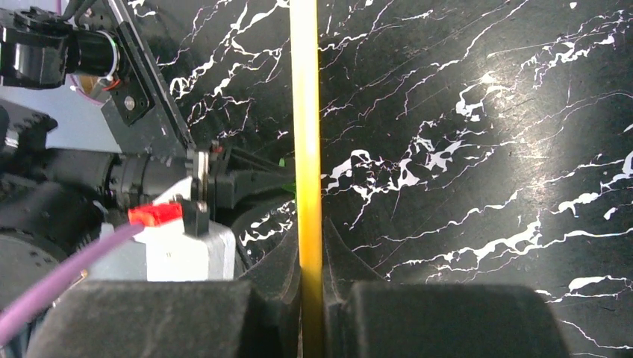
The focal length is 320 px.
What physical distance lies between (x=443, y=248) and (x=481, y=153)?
0.101 meters

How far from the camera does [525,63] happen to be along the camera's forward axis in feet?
0.865

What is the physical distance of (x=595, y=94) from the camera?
0.816ft

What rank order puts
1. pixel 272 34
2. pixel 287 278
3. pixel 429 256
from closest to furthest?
pixel 287 278 → pixel 429 256 → pixel 272 34

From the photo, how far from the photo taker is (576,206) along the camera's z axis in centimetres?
26.9

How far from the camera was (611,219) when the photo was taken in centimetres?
26.0

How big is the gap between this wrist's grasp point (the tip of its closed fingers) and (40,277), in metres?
0.146

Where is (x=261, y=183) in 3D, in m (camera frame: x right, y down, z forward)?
(-0.046, 0.001, 0.270)

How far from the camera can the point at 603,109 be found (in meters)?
0.248

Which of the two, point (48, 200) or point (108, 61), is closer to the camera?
point (48, 200)

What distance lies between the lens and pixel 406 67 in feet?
1.000

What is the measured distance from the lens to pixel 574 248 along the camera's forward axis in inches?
10.83

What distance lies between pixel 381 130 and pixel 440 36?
9.9 centimetres

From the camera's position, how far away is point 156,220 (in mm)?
153

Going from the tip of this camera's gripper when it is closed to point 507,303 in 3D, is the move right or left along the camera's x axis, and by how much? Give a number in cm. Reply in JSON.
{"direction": "right", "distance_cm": 2.7}

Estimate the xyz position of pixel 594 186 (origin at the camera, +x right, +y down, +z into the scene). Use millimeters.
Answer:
(226, 3, 260)

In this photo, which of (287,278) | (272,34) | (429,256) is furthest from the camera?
(272,34)

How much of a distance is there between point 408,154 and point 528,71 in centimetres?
11.9

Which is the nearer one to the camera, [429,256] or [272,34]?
[429,256]

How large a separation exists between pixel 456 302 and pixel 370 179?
313 millimetres

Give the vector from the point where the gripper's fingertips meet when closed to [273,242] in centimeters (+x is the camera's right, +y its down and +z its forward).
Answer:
(-4.8, 6.0, 26.8)

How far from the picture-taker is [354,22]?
0.317 m

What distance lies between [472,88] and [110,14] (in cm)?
49.2

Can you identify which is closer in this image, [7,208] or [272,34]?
[7,208]

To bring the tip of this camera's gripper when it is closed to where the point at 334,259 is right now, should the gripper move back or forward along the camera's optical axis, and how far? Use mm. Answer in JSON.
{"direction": "back", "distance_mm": 56}

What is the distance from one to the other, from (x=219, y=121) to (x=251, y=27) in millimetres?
121

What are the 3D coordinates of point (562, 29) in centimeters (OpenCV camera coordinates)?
(19.1, -11.9, 24.9)
